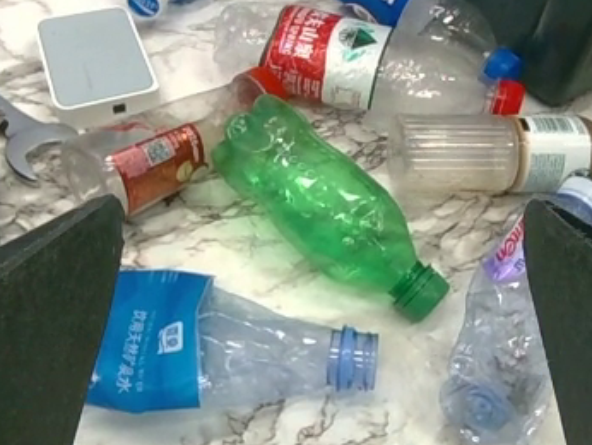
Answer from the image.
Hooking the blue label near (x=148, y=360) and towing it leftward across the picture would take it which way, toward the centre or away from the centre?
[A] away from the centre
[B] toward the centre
A

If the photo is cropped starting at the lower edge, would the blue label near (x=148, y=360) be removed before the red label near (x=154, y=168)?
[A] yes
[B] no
A

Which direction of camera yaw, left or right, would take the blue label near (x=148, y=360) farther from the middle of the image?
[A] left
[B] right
B

